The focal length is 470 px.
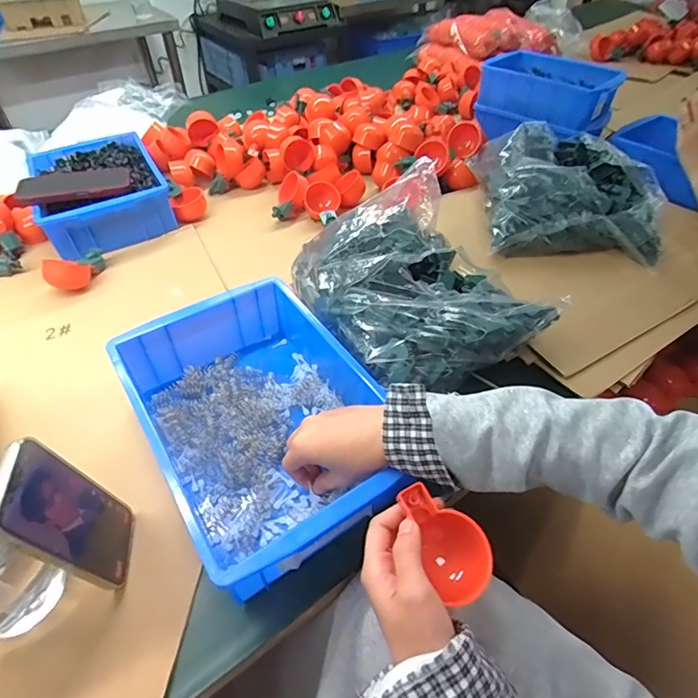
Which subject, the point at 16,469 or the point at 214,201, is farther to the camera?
the point at 214,201

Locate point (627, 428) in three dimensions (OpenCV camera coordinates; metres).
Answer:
(0.211, 0.060, 0.352)

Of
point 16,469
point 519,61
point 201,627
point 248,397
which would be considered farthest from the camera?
point 519,61

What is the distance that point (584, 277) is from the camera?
0.675 meters

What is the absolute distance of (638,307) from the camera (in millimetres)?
660

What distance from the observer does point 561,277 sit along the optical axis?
67.9 cm

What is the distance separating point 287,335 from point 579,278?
1.408ft

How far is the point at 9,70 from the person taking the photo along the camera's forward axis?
195.3 cm

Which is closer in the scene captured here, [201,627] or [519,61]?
[201,627]

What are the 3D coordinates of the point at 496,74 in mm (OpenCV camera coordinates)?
(311, -579, 980)

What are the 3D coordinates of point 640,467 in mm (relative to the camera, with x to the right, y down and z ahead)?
(210, 86, 336)

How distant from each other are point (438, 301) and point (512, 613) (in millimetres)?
306

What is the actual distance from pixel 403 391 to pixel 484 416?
0.072m

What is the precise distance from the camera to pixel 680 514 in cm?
31.6

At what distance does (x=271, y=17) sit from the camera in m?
2.046

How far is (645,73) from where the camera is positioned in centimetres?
173.0

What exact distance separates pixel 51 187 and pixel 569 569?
95.6cm

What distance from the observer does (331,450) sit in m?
0.390

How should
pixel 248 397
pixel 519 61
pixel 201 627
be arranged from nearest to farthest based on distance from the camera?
pixel 201 627
pixel 248 397
pixel 519 61

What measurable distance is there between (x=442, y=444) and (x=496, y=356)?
0.603 feet

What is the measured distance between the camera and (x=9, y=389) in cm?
56.3

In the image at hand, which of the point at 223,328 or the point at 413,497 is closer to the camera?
the point at 413,497

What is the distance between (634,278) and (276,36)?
2102mm
